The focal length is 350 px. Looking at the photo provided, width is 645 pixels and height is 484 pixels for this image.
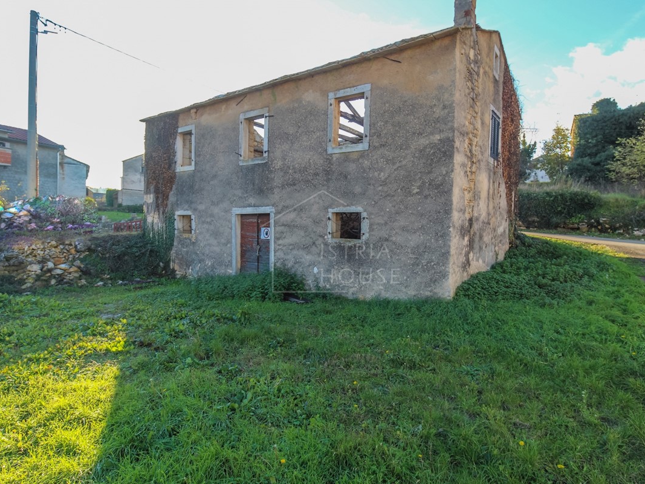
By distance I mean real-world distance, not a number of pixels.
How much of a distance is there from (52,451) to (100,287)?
8727 millimetres

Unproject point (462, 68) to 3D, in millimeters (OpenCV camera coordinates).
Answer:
(2751, -3421, 6823)

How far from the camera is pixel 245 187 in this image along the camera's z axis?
32.0 feet

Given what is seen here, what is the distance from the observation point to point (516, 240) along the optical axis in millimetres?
11477

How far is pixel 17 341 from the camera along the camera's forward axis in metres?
5.19

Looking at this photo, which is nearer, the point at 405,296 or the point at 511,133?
the point at 405,296

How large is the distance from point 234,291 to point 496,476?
6.74m

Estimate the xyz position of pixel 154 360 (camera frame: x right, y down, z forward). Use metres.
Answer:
(-2.18, 1.53, 4.59)

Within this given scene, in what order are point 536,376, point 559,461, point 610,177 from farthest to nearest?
point 610,177 > point 536,376 > point 559,461

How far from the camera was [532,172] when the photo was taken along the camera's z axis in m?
28.9

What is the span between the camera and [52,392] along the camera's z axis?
373 centimetres

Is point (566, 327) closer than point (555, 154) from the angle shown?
Yes

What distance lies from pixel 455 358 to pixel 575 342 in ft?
6.01

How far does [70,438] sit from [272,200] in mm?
6821

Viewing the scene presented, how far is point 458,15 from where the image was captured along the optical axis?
7.39 meters

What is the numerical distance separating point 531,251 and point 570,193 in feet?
37.1

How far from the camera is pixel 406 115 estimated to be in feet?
23.5

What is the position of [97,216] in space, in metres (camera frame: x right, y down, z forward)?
(-9.32, -1.04, 14.72)

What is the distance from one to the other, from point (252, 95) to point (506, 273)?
8079mm

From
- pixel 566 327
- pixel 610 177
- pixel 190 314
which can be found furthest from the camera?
pixel 610 177

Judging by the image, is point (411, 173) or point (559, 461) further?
point (411, 173)

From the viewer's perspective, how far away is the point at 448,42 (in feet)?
21.9

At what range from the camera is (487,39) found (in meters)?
8.39
